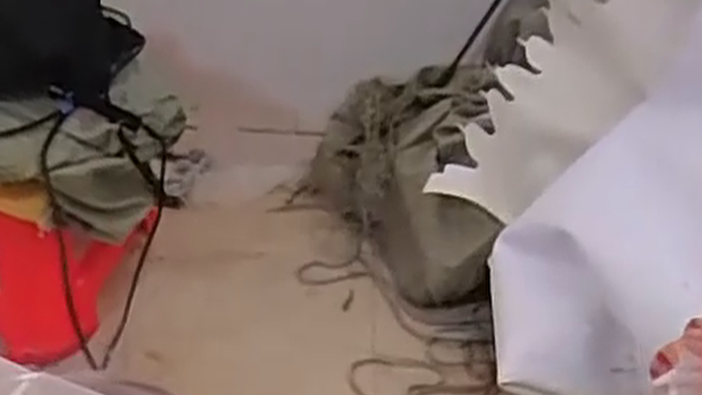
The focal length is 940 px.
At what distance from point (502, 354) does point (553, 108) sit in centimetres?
37.5

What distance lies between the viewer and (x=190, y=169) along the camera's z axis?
4.362 ft

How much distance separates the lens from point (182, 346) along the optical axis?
1.130 meters

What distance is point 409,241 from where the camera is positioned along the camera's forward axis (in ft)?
4.035

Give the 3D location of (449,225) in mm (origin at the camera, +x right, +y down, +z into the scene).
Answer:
(122, 34, 1189)

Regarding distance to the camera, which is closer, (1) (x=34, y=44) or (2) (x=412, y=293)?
(1) (x=34, y=44)

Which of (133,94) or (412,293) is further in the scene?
(412,293)

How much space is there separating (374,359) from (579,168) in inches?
13.42

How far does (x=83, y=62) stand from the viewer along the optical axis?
3.155 ft

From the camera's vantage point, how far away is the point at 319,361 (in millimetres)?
1158

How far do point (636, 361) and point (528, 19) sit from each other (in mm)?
527

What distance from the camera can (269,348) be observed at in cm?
116.6

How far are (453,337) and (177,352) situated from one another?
0.334 metres

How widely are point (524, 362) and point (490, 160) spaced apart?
0.276 metres

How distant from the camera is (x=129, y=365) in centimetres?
107.6

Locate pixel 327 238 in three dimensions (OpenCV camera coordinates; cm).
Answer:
(-3.2, 5.6, 129.3)

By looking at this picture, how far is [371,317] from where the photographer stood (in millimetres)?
1198

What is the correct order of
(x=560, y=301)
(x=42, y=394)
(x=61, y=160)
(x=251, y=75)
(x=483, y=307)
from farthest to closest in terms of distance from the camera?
(x=251, y=75)
(x=483, y=307)
(x=560, y=301)
(x=61, y=160)
(x=42, y=394)

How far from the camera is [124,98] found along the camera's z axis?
96.9 centimetres

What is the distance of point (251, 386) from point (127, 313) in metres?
0.171

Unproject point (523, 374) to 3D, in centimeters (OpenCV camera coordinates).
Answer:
(17.3, 17.8, 97.8)

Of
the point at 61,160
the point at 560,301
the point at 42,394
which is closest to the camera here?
the point at 42,394

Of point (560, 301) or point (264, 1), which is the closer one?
point (560, 301)
